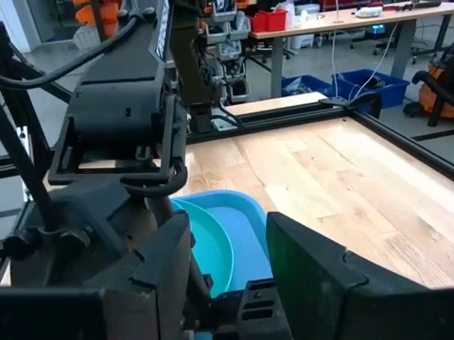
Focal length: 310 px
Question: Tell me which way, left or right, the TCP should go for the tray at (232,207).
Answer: Right.

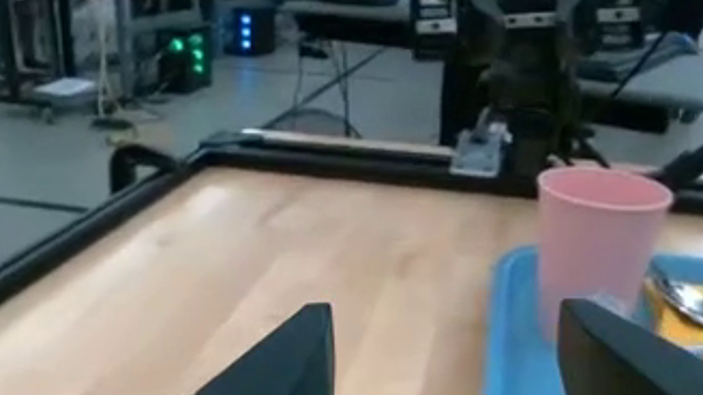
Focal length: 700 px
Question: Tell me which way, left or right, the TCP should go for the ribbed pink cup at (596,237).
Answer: Right.

